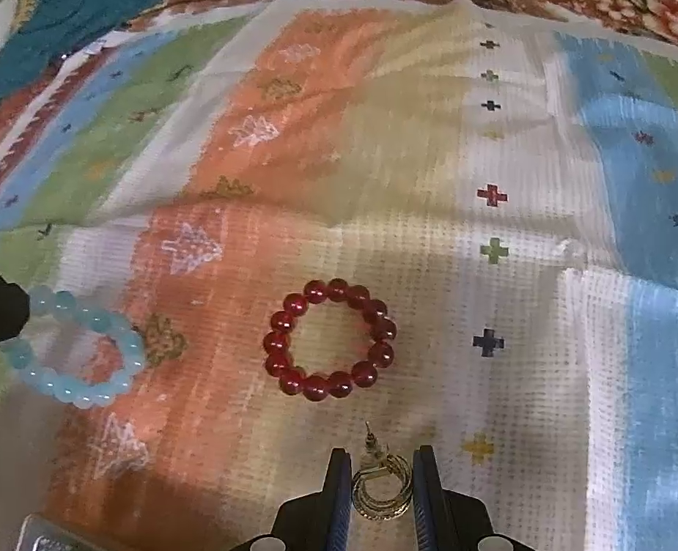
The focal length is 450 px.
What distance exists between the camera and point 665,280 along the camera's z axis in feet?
0.731

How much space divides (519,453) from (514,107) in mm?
286

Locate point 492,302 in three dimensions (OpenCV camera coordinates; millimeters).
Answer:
(83, 14, 236)

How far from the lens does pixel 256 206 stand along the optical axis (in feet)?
0.976

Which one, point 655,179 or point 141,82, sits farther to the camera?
point 141,82

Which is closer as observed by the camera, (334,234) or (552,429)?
(552,429)

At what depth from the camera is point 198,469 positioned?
0.208 metres

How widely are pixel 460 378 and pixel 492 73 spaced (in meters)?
0.306

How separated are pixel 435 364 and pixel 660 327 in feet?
0.449

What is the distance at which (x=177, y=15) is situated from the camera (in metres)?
0.618

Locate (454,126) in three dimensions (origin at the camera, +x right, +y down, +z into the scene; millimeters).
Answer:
(87, -119, 332)

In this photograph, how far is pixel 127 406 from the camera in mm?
231

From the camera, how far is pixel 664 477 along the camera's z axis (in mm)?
165

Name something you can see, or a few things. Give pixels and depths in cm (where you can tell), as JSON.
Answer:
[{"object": "pale blue bead bracelet", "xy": [78, 347]}, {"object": "striped cloth", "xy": [536, 289], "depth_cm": 23.3}, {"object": "gold hoop earring", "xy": [382, 490]}]

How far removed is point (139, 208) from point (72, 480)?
20.1 centimetres

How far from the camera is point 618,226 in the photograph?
0.258m

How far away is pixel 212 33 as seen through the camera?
0.521m
